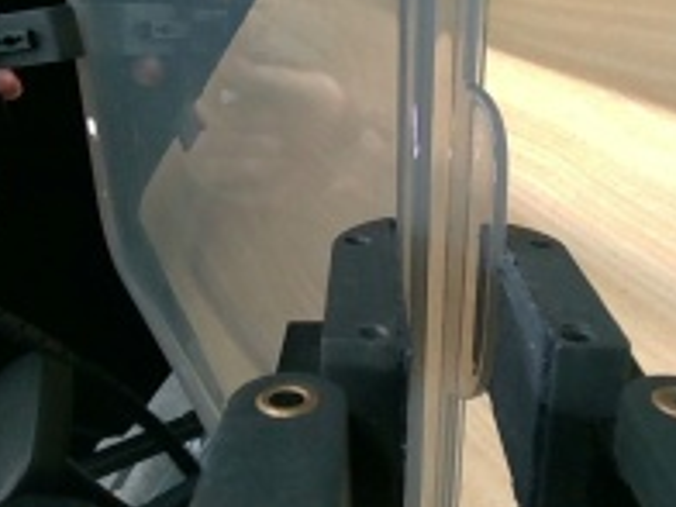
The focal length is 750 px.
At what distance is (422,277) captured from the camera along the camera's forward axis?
0.095 meters

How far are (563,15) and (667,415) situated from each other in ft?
0.691

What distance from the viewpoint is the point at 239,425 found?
0.226 feet

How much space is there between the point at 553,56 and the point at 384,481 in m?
0.202

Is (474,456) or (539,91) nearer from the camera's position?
(474,456)

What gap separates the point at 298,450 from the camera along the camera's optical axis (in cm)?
6.5

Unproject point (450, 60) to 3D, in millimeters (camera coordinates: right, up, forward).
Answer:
(14, 23, 89)

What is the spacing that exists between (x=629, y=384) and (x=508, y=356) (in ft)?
0.059

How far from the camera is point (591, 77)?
230mm

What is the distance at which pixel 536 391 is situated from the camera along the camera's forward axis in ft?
0.251

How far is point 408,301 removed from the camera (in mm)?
95

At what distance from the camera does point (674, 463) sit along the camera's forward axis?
0.200 feet

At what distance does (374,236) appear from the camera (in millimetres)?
108

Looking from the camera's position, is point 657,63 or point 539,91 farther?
point 539,91

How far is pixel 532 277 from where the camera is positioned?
0.088 meters

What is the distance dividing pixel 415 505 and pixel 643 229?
5.13 inches

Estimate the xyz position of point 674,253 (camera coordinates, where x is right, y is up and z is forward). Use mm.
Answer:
(86, 0, 186)

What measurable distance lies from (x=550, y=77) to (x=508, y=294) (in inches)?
6.80

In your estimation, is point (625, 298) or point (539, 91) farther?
point (539, 91)

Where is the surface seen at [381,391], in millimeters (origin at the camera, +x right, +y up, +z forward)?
(5, -14, 77)
